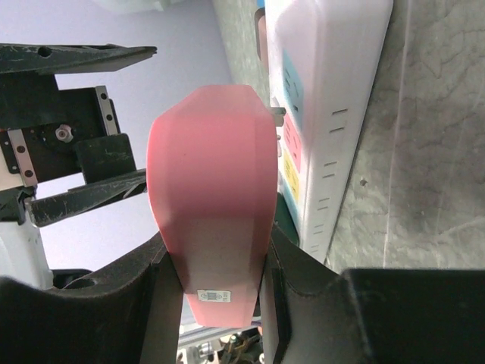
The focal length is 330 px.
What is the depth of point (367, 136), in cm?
17.5
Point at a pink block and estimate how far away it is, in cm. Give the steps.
Location: (213, 138)
Endpoints: (151, 206), (275, 206)
Span in pixels = 275 - 151 = 124 px
Real span ≈ 3.3 cm
Depth = focal length × real span / span in pixels = 330 × 3.3 / 124 = 8.8 cm
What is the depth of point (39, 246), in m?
0.434
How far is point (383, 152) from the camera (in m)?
0.163
